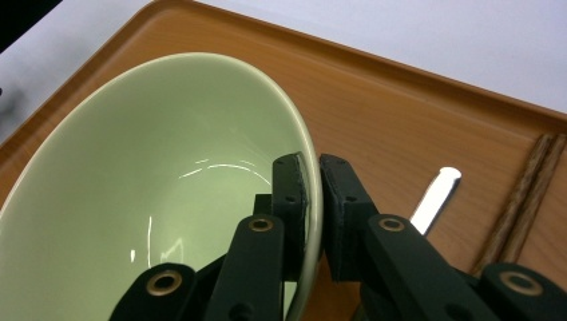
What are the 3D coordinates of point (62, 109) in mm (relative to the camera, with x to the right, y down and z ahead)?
(-202, -48, 265)

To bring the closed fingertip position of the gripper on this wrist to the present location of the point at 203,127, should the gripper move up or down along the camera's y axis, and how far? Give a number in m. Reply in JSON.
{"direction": "up", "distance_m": 0.022}

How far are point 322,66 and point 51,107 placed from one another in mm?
248

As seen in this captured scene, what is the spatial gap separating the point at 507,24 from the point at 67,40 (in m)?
0.416

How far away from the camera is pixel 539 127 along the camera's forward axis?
0.432 ft

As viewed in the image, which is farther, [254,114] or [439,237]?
[439,237]

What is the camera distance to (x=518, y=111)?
5.29 inches

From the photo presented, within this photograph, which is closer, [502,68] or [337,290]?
[337,290]

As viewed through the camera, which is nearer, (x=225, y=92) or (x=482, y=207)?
(x=225, y=92)

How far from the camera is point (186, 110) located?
11.0 centimetres

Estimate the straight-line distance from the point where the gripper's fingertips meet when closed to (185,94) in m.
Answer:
0.055

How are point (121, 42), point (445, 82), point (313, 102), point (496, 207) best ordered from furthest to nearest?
point (121, 42)
point (313, 102)
point (445, 82)
point (496, 207)

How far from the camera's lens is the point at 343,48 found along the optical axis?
18.0 cm

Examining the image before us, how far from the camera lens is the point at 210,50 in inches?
9.36

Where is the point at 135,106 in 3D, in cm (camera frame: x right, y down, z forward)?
(-5.3, -2.0, 10.4)

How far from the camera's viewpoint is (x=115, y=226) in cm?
11.5

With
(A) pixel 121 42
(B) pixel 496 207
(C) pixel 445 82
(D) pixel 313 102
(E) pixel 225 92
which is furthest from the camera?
(A) pixel 121 42

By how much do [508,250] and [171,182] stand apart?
14.4 centimetres

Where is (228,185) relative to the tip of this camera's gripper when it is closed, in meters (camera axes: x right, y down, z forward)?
(-0.032, 0.002, 0.013)

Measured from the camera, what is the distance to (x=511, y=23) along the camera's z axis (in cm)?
16.7

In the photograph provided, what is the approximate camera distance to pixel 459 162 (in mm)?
139

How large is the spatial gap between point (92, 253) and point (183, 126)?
0.058m

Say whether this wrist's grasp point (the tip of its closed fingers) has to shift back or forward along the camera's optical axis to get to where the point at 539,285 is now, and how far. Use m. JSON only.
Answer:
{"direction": "back", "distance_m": 0.059}

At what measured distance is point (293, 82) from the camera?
0.194 metres

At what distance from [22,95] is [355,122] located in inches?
13.69

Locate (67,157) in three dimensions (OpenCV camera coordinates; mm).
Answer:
(-76, -1, 102)

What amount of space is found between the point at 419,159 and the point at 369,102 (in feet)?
0.147
